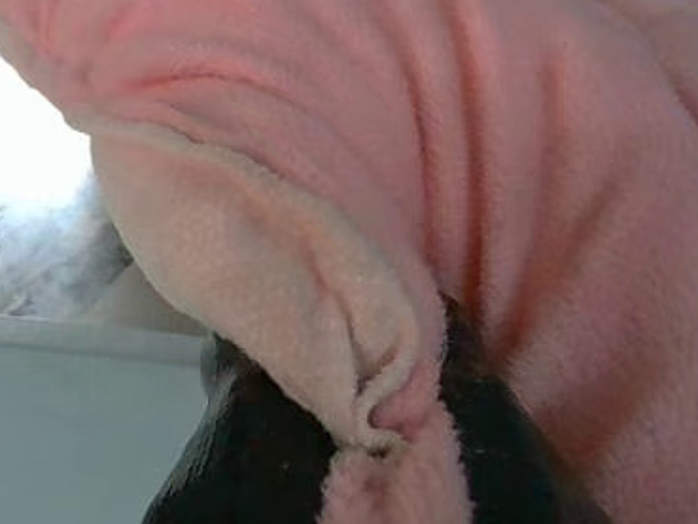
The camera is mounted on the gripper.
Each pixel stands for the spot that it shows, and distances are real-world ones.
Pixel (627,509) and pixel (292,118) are 5.2 cm apart.
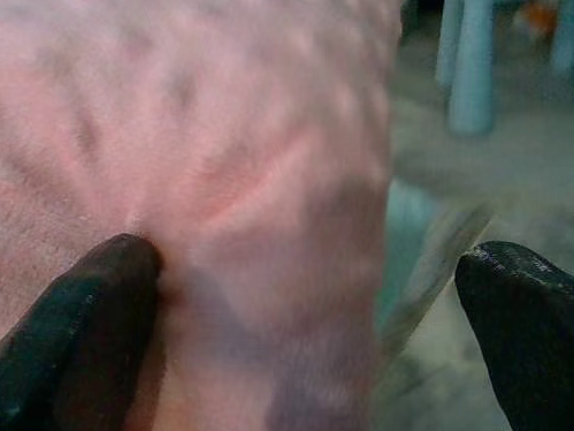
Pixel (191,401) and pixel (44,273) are 4.0 cm apart.
